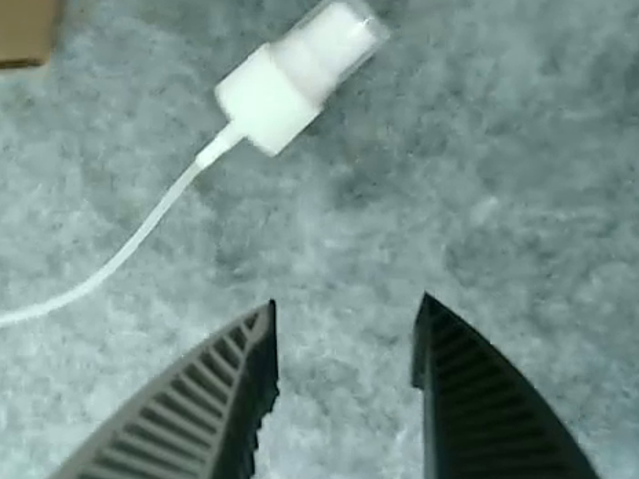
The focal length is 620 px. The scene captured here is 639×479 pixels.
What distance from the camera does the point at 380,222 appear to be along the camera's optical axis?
16.3 cm

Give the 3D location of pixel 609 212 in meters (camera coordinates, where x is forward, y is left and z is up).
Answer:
(0.156, -0.072, 0.007)

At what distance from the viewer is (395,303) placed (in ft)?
0.557

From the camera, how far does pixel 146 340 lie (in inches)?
7.28

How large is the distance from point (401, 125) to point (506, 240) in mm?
40

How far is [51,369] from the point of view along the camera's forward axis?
0.638ft

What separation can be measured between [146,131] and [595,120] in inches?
4.34

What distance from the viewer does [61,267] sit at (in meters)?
0.181

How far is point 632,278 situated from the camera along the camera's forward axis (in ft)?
0.530

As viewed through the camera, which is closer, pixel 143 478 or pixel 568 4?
pixel 143 478

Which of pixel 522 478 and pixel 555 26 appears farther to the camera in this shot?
pixel 555 26

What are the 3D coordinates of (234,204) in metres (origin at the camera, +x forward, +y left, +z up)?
(0.164, 0.022, 0.009)

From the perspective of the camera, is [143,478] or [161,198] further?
[161,198]

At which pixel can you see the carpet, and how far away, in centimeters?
[584, 121], 14.8 centimeters

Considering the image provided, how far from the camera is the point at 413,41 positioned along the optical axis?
0.145m

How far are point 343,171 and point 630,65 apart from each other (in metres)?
0.070

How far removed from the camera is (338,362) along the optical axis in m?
0.178

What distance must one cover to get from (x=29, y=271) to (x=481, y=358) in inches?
5.26
